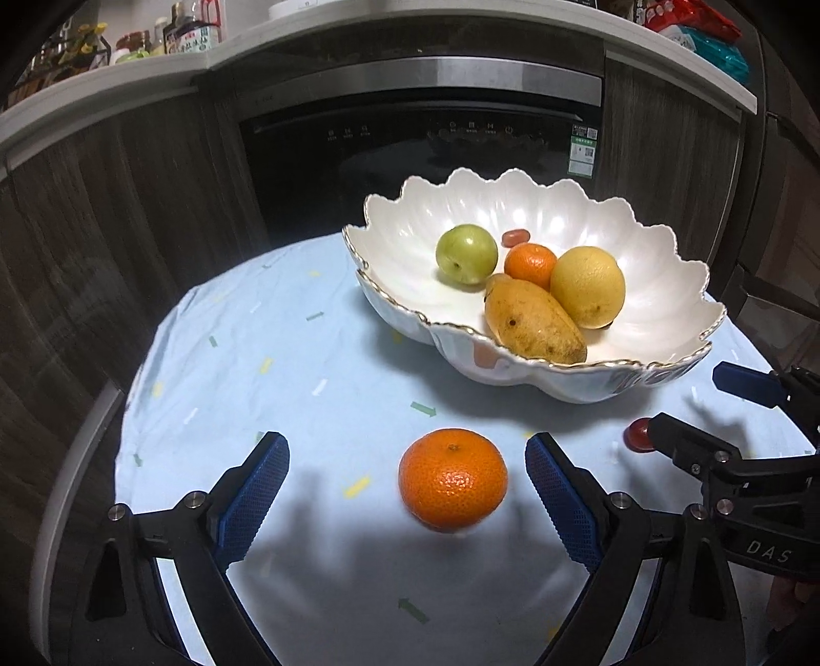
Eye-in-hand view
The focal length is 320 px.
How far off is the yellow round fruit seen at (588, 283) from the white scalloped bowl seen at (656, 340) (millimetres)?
Best guess: 77 mm.
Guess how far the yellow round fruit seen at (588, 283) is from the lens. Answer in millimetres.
Roughly 165 mm from the viewpoint.
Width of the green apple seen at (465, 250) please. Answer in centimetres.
Looks like 4.6 cm.
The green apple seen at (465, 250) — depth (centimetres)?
Roughly 21.8 cm from the viewpoint.
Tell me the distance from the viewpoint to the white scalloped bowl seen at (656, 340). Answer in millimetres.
That's 173 mm.
